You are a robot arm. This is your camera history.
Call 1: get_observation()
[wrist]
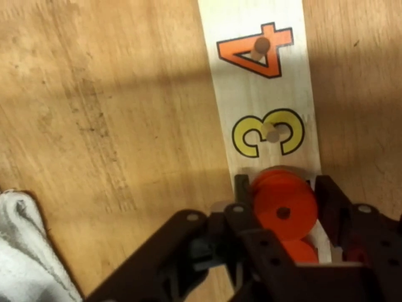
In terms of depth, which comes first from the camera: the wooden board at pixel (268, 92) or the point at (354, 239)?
The point at (354, 239).
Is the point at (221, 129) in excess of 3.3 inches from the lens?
Yes.
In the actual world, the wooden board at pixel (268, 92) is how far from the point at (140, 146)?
3.4 inches.
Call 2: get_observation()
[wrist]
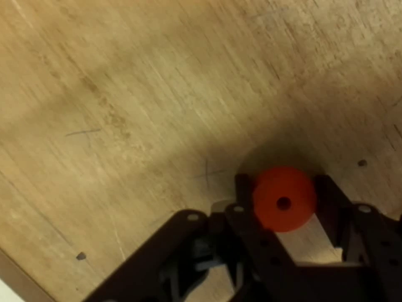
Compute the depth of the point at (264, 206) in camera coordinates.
6.1 inches.
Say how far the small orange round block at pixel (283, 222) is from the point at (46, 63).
5.6 inches.
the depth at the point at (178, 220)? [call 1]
4.6 inches.
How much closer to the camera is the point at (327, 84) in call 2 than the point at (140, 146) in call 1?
2.0 inches.
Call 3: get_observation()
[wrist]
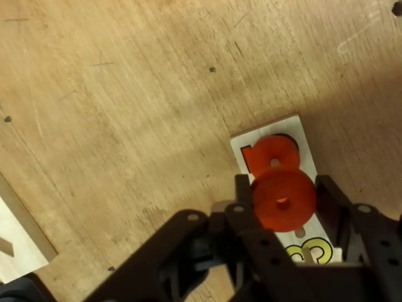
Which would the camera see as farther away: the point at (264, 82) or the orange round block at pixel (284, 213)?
The point at (264, 82).
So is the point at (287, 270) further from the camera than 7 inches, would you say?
No.
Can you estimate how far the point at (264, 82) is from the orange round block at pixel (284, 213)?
4.1 inches.
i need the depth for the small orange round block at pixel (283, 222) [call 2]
6.1 inches.
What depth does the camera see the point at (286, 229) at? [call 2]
6.1 inches.
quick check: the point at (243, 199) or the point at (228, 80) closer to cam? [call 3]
The point at (243, 199).
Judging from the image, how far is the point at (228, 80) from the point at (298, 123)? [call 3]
2.4 inches.
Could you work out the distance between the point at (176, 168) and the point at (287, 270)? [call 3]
6.9 inches.
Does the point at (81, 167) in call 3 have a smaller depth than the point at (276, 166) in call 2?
No.
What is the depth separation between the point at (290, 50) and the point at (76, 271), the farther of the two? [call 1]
2.3 inches.
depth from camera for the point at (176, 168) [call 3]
9.9 inches.
